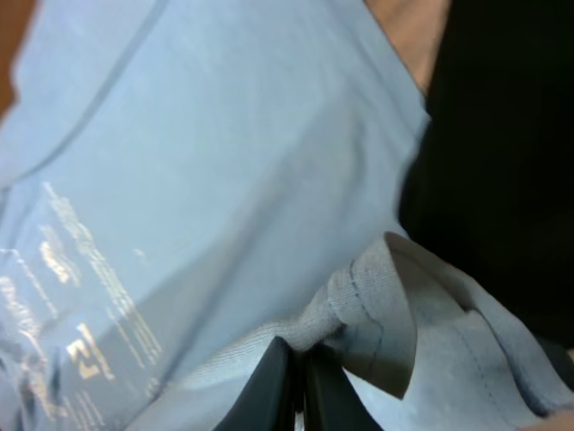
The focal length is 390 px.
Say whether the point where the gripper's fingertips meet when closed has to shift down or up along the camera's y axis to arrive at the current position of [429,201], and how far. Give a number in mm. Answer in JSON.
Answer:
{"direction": "up", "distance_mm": 39}

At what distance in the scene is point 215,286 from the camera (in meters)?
0.230

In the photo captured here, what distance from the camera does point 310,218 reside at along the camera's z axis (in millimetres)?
178

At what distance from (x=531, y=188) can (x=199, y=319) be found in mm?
199

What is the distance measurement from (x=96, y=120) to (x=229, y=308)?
0.482 ft

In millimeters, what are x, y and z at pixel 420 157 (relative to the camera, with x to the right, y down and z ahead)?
(49, -21, 141)

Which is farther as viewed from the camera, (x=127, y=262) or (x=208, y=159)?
(x=127, y=262)

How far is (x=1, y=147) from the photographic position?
12.27 inches

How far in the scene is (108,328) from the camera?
0.322 metres

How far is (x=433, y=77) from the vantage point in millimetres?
131

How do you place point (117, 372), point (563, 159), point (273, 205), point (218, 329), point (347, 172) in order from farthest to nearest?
point (117, 372) → point (218, 329) → point (273, 205) → point (347, 172) → point (563, 159)

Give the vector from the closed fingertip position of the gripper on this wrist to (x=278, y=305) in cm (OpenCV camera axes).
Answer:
(-0.7, 1.3, 11.0)

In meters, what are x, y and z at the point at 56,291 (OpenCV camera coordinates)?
(-0.211, 0.070, 0.360)

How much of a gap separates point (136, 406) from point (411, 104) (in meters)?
0.328

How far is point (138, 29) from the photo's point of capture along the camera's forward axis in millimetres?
207

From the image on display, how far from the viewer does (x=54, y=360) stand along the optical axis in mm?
409

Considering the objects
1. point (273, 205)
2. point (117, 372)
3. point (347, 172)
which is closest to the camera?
point (347, 172)

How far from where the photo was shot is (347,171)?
0.527 feet

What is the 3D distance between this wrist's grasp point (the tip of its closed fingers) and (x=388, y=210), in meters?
0.080

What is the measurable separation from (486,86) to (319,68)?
0.064m

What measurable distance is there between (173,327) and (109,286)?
7.2cm

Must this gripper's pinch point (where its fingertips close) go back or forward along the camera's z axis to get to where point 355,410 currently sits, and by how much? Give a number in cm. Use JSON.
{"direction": "back", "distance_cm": 3.6}

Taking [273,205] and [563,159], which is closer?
[563,159]

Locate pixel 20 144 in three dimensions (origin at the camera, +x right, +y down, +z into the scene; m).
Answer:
(-0.205, -0.055, 0.302)

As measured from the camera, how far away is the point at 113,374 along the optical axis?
0.341 metres

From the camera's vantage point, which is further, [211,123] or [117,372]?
[117,372]
